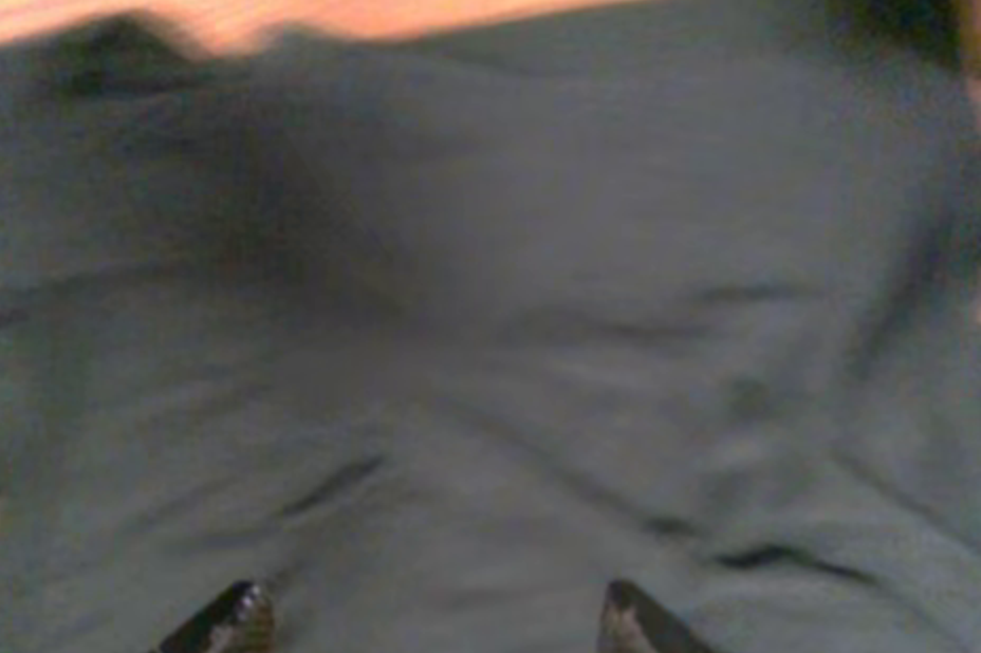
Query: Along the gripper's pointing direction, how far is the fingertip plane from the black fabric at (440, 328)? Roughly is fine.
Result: About 0.19 m, forward only.
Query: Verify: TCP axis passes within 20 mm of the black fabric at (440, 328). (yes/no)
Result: no
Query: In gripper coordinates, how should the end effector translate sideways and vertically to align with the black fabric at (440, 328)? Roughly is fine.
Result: Shift 0.01 m right and 0.04 m down.
